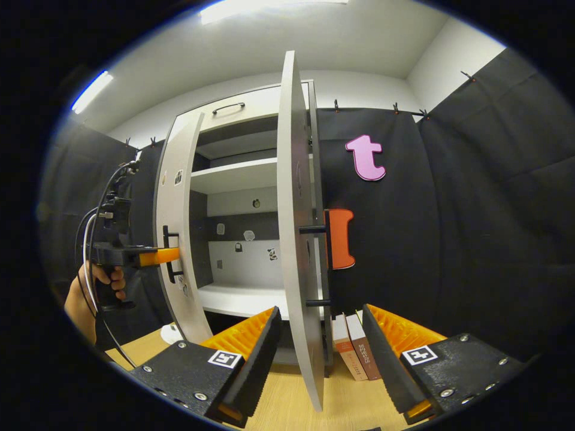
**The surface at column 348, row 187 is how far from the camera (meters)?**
About 0.872 meters from the camera.

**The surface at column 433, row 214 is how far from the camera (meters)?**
About 0.745 meters from the camera.

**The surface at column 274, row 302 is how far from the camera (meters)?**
About 0.526 meters from the camera.

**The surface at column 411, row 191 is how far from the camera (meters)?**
About 0.797 meters from the camera.

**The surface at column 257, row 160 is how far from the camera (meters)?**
About 0.485 meters from the camera.

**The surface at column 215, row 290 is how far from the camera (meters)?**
About 0.637 meters from the camera.

